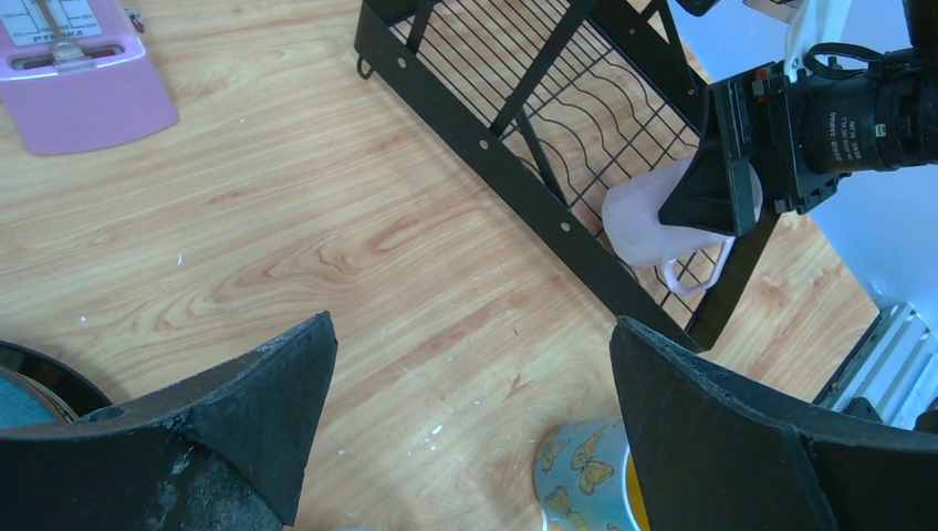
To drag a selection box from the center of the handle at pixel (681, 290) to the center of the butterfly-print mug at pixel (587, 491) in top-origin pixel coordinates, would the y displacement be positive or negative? positive
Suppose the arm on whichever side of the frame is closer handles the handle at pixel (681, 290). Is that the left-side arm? no
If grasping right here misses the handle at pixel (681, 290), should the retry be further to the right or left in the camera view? right
